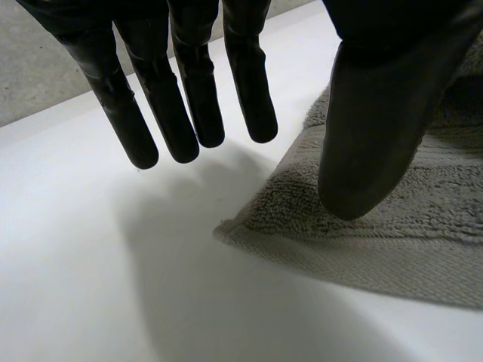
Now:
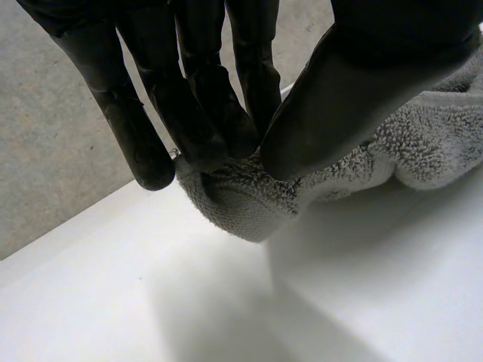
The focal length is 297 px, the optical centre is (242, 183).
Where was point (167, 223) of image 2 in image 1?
[14, 190]
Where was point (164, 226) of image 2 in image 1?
[8, 194]
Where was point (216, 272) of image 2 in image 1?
[35, 278]
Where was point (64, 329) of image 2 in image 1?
out of view
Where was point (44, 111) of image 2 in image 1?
out of view
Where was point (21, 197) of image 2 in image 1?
out of view
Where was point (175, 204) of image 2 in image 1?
[39, 163]
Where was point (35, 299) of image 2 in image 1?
out of view
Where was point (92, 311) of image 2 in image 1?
out of view
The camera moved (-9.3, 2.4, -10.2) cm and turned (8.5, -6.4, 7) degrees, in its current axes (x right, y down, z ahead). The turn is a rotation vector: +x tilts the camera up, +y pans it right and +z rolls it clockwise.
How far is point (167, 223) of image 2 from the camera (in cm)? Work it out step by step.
Same point in image 1: (14, 190)
Lens distortion: small
Without the rotation = (14, 190) rotated by (-8.5, 6.4, -7) degrees = (64, 257)
Disparity in x = 64 - 167 = -103 px
Pixels from centre = 64 - 242 = -178 px
Depth = (focal length * move right - pixels from centre * move ahead) / disparity = (297 * (-9.3) - (-178) * (-10.2)) / (-103) = (-2762.1 - 1815.6) / (-103) = -4577.7 / (-103) = 44.4 cm
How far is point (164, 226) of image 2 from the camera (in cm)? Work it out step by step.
Same point in image 1: (8, 194)
Lens distortion: small
Without the rotation = (8, 194) rotated by (-8.5, 6.4, -7) degrees = (59, 261)
Disparity in x = 59 - 164 = -105 px
Pixels from centre = 59 - 242 = -183 px
Depth = (focal length * move right - pixels from centre * move ahead) / disparity = (297 * (-9.3) - (-183) * (-10.2)) / (-105) = (-2762.1 - 1866.6) / (-105) = -4628.7 / (-105) = 44.1 cm
